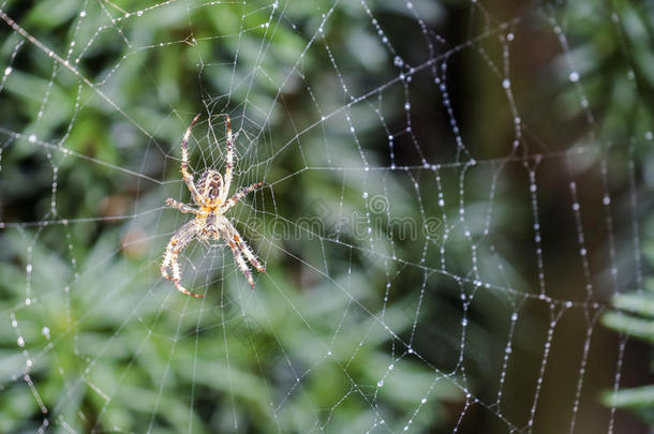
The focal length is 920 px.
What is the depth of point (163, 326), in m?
0.148
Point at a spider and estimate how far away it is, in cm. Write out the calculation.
Position in the image: (208, 217)
Edge pixels: (202, 296), (225, 116)
Span in the image = sqrt((225 - 202)^2 + (296 - 116)^2) = 181 px
Real span: about 3.3 cm
Depth = focal length * real span / span in the image = 920 * 3.3 / 181 = 16.8 cm
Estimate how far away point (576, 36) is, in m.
0.156
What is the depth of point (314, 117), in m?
0.154
